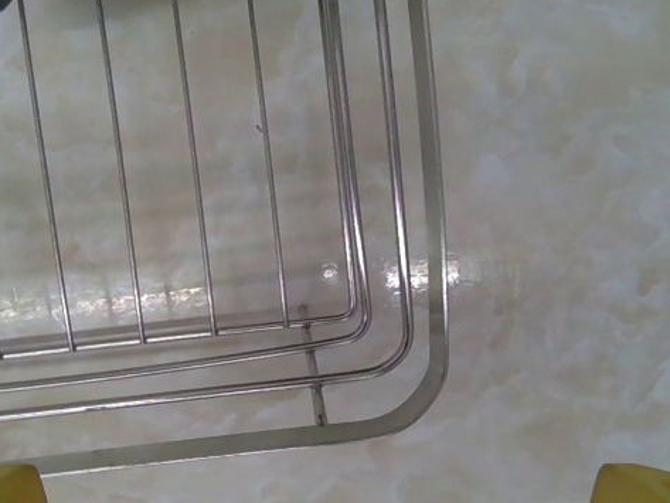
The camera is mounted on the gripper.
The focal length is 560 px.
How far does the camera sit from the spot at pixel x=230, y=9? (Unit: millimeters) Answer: 248 mm.
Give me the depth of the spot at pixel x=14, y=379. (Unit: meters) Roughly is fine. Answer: 0.25 m.
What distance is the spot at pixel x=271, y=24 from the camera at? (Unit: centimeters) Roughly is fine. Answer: 25 cm.
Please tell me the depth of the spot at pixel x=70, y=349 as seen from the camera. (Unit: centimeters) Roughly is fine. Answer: 25 cm.
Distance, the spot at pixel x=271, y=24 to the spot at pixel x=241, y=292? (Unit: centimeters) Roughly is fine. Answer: 12 cm.
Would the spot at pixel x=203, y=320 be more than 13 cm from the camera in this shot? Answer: Yes.
